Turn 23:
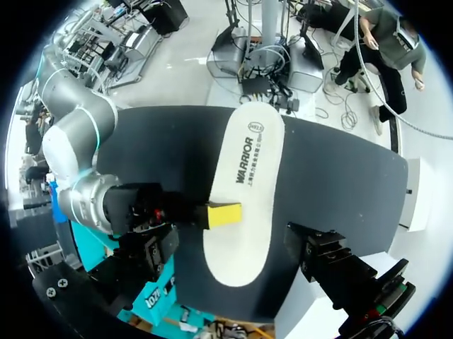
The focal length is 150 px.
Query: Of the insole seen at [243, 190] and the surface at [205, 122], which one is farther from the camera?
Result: the surface at [205, 122]
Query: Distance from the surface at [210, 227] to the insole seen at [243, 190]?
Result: about 5.5 cm
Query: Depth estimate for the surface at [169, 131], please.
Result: about 36.2 cm
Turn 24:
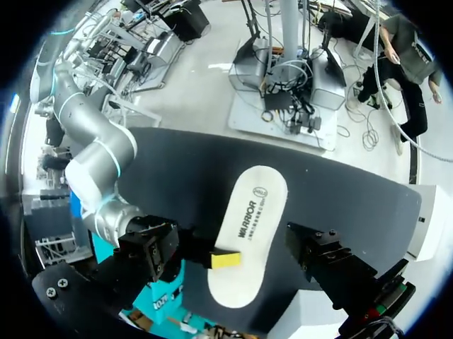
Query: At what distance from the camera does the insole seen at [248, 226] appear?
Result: about 17.8 cm
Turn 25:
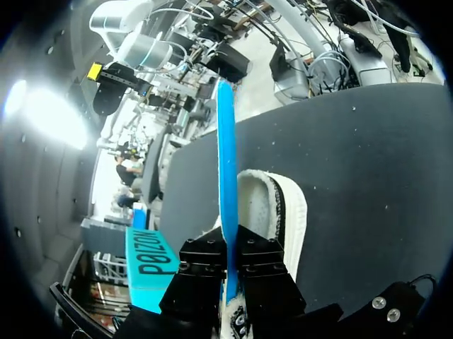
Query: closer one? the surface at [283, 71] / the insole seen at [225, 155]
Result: the insole seen at [225, 155]
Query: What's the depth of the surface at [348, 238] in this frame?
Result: about 10.1 cm
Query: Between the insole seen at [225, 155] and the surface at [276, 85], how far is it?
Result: about 96.0 cm
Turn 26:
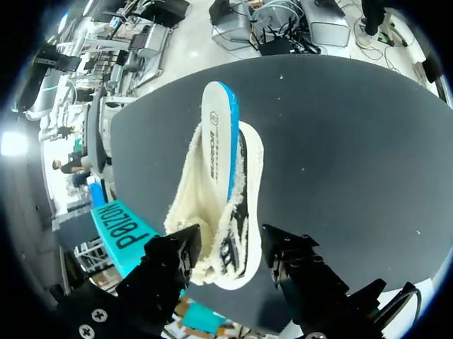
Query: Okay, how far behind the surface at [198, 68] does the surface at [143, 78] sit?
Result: about 34.0 cm
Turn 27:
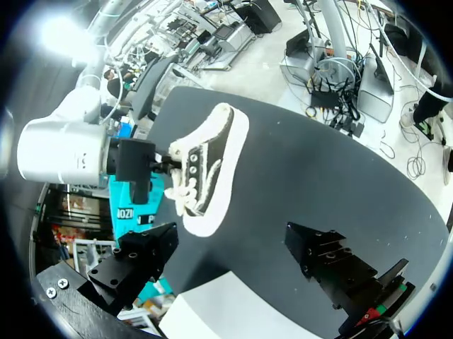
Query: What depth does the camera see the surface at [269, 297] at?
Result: about 22.0 cm
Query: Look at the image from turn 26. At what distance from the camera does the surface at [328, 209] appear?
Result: about 14.6 cm
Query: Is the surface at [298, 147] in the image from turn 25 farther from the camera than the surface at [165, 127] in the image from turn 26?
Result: no
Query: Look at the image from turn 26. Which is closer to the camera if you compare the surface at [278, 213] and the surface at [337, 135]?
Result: the surface at [337, 135]
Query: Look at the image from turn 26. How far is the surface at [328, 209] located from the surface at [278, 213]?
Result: about 6.5 cm
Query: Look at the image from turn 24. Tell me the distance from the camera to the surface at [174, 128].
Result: about 129.8 cm
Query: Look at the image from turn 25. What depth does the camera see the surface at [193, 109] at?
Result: about 209.4 cm
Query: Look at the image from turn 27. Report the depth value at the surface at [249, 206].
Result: about 29.1 cm
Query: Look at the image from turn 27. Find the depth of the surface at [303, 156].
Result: about 24.3 cm
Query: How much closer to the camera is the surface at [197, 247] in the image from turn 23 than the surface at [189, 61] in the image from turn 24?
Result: 94.9 cm
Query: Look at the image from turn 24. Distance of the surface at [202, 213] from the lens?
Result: about 38.7 cm
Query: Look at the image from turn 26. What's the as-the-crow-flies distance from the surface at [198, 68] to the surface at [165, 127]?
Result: about 111.7 cm
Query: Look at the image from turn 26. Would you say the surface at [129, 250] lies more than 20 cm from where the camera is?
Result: yes
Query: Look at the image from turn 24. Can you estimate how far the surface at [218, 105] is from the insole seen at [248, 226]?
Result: about 118.5 cm
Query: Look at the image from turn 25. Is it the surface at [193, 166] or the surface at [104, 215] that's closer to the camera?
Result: the surface at [193, 166]
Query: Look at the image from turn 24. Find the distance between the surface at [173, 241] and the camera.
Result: about 8.9 cm
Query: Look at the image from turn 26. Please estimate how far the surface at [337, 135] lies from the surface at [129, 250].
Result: about 45.5 cm
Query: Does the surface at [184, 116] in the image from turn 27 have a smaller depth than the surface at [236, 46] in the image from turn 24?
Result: yes
